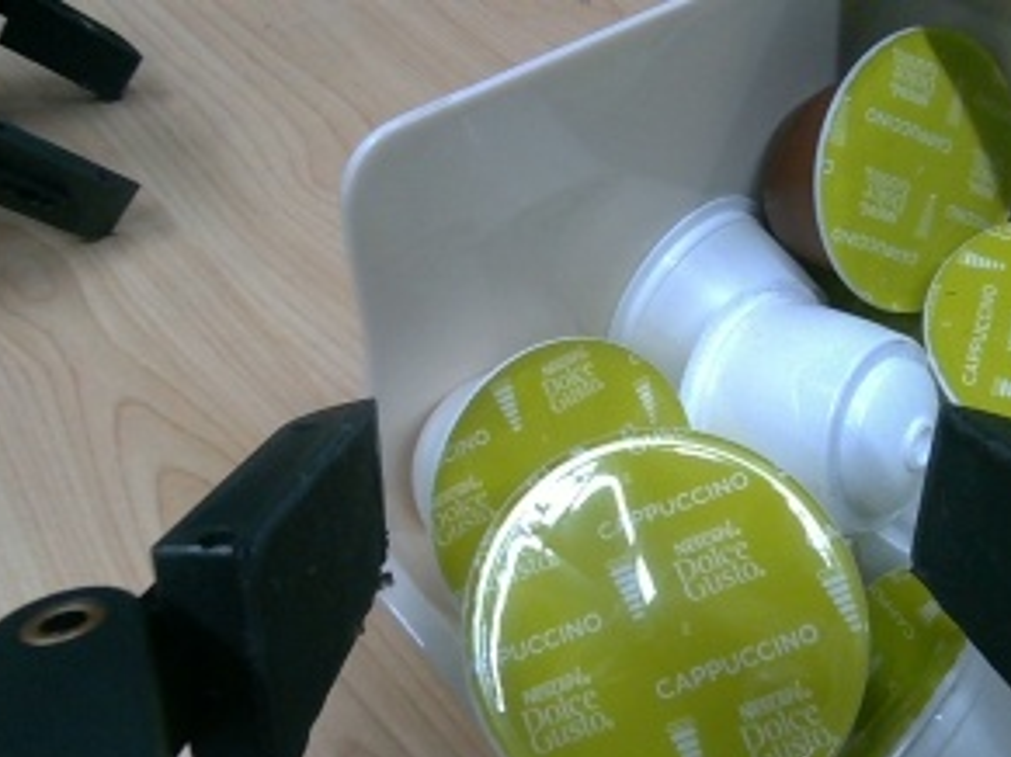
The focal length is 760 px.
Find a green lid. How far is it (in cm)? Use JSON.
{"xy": [665, 630], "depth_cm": 9.9}
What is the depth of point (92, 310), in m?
0.230
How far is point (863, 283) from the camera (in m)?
0.147
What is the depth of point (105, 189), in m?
0.233
